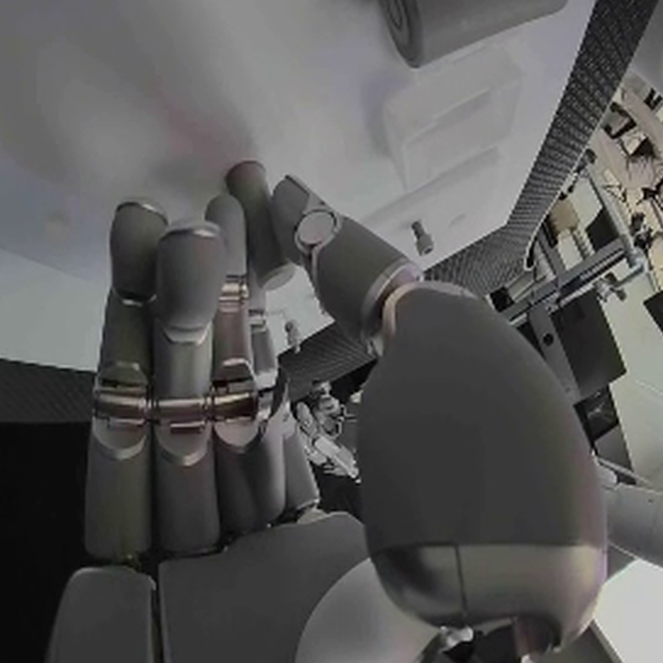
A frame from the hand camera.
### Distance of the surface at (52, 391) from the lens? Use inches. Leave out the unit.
8.9

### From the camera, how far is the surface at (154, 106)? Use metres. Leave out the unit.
0.081

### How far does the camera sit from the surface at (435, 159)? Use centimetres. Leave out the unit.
15.1

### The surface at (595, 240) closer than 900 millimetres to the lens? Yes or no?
no

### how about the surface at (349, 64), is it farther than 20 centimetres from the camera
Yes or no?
no

